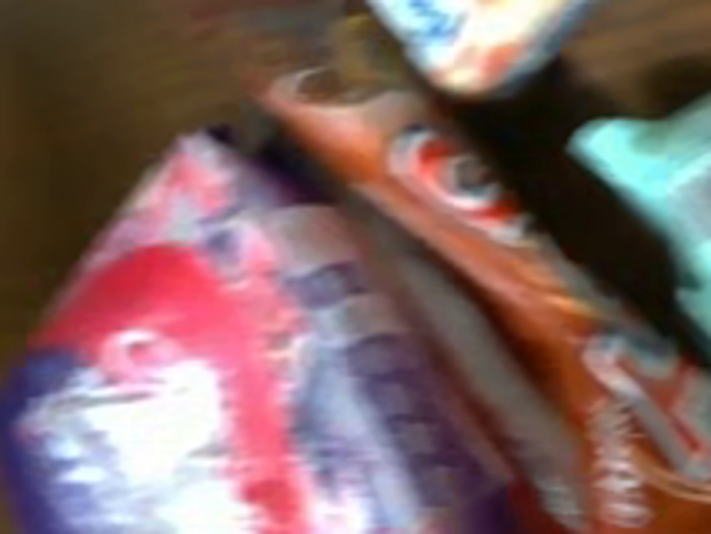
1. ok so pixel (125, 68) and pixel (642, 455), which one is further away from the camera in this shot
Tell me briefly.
Pixel (125, 68).
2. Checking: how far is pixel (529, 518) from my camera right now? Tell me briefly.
Looks like 22.1 cm.
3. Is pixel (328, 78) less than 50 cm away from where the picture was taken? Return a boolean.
True
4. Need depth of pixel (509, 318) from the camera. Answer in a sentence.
The camera is 22.9 cm from pixel (509, 318).
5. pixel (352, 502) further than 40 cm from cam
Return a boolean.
False
